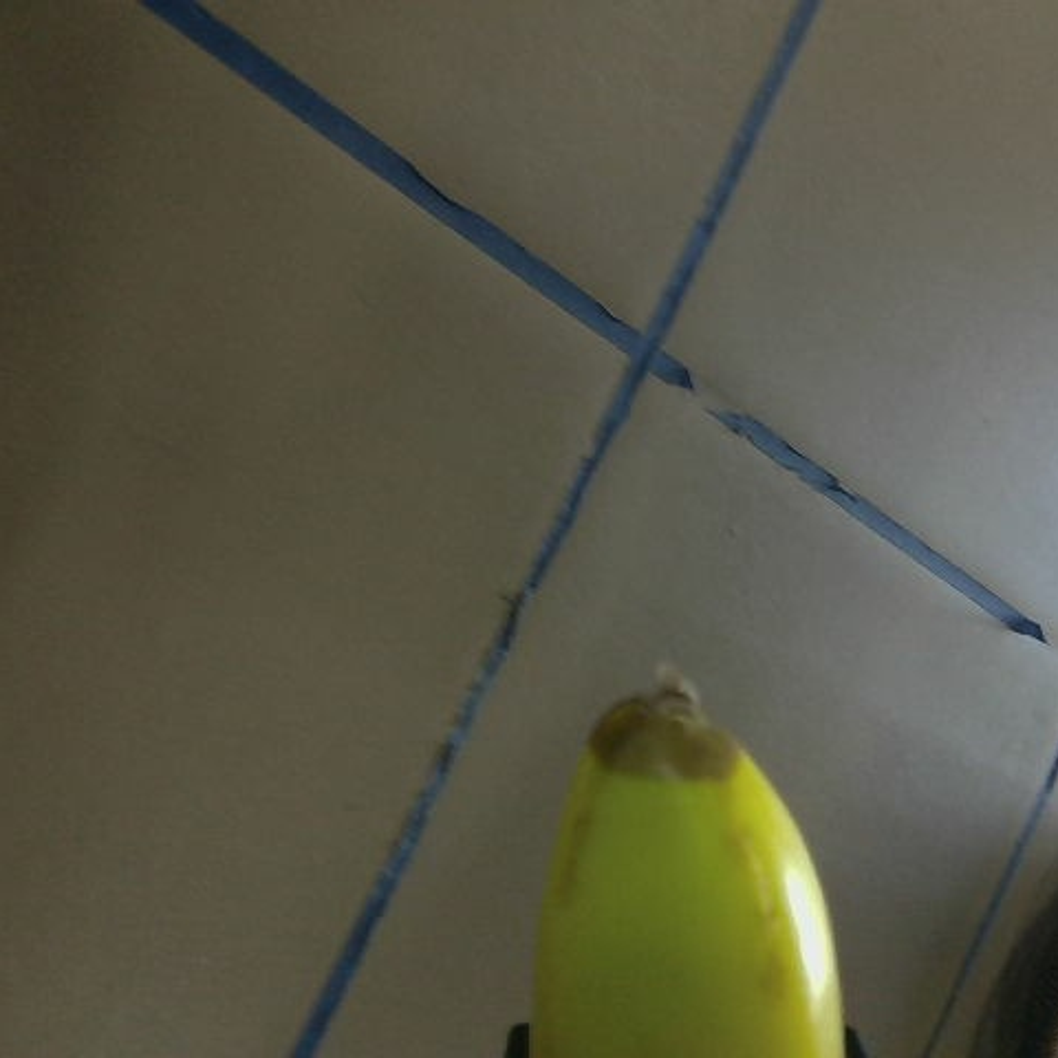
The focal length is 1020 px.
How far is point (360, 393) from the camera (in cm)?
34.5
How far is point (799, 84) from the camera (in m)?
0.415
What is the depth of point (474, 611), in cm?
38.7
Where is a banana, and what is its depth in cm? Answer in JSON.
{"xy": [684, 920], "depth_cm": 11.7}
